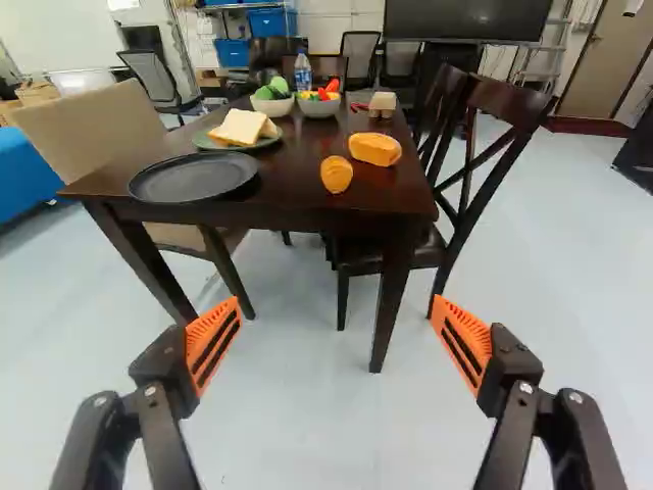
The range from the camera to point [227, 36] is 3.41 m.
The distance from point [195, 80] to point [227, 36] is 0.76 m.
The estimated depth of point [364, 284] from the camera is 1.23 m.
